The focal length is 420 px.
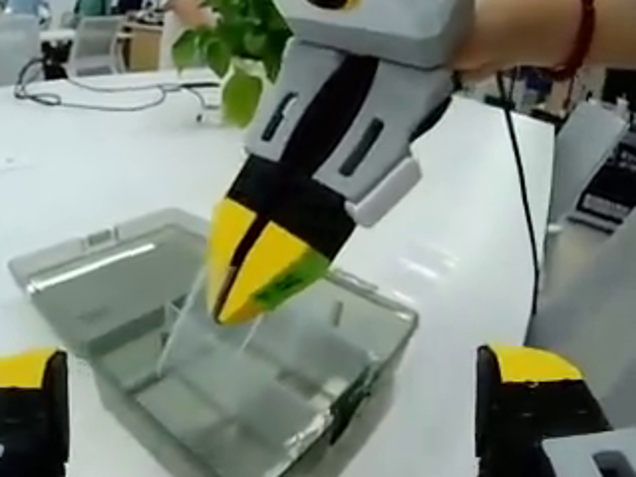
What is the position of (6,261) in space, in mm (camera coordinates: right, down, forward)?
(-258, 30, 283)

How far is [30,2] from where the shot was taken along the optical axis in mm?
2590

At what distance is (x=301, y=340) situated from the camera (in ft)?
0.947

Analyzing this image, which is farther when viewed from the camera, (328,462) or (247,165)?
(328,462)

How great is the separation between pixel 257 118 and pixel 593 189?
3393 mm

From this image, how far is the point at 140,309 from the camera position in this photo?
24.3 cm

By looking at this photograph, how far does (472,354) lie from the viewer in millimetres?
302

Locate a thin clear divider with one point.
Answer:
(193,326)

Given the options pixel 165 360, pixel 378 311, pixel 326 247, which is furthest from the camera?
pixel 378 311

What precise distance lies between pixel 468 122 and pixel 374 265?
3.284 feet

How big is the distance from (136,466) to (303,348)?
138 millimetres

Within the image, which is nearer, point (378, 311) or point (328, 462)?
point (328, 462)

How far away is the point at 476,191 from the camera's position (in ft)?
2.081

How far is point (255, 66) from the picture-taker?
0.655 metres

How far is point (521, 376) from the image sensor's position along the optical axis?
9.6cm

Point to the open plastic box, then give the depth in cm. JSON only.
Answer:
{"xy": [309, 458], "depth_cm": 17.7}

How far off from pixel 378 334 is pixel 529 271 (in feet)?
0.833

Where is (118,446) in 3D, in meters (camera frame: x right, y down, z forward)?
(-0.099, 0.114, 0.184)

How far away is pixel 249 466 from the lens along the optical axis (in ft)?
0.639
